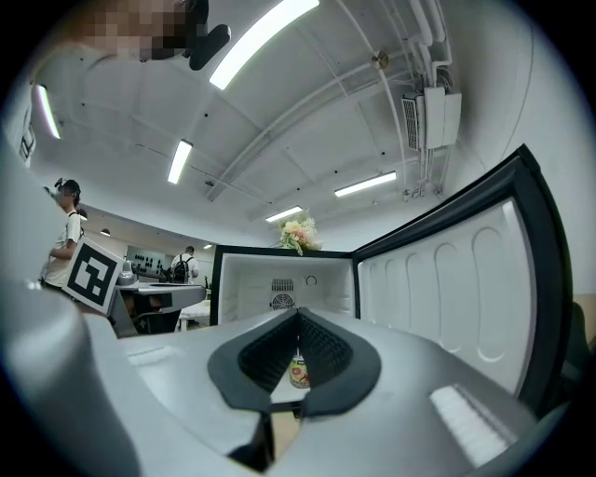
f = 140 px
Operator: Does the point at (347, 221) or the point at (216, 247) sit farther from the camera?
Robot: The point at (347, 221).
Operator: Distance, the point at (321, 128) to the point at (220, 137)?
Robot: 190 cm.
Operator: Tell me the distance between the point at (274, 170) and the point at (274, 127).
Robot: 107 cm.
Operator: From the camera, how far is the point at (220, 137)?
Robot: 216 cm.
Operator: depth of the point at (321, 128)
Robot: 206 cm.
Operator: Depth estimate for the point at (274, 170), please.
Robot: 303 cm.
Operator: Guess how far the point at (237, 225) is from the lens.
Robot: 454 cm.
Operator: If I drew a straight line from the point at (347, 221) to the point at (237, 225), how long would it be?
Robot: 359 cm.
